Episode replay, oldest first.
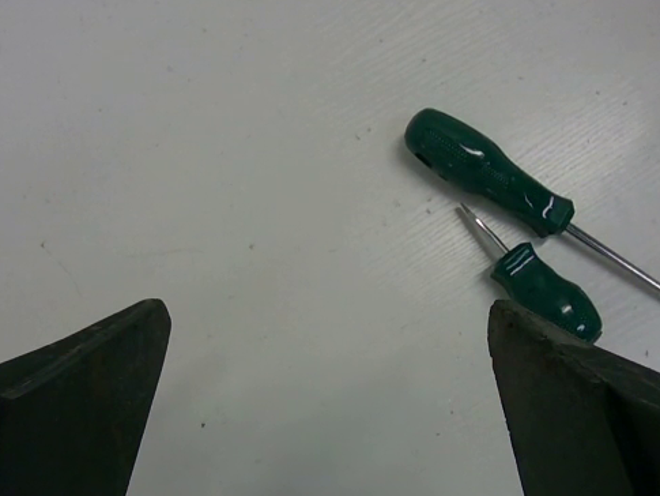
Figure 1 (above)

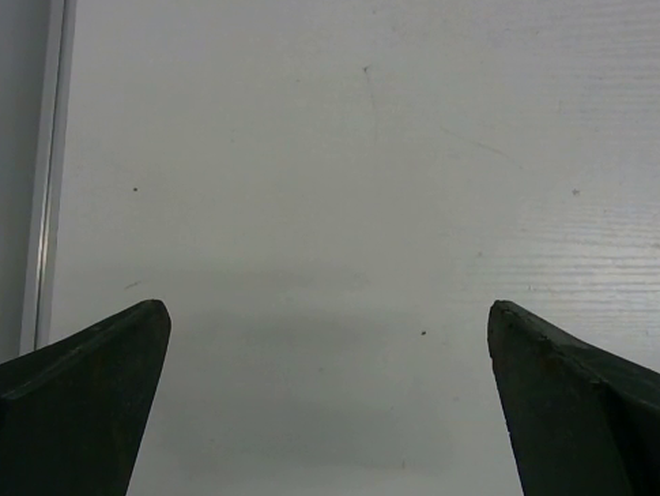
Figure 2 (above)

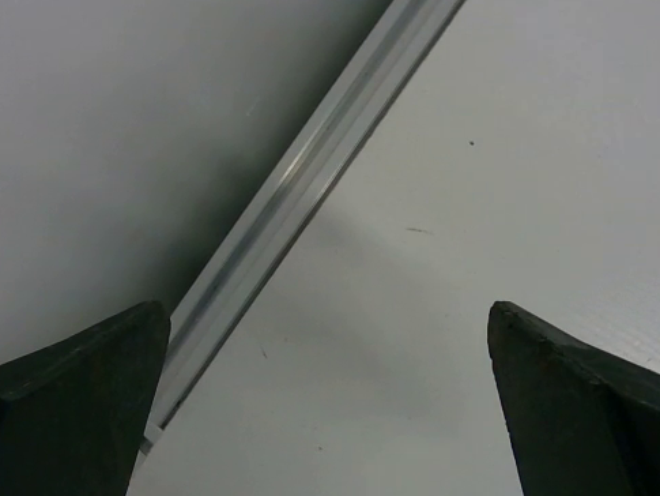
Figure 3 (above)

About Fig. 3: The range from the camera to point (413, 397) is 262 millimetres.
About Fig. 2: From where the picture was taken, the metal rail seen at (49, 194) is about 319 millimetres away.
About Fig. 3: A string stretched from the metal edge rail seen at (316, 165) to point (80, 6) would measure 139 millimetres.
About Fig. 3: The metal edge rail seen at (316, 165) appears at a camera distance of 310 millimetres.
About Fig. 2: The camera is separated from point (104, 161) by 310 millimetres.
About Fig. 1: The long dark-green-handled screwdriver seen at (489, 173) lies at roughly 268 millimetres from the camera.
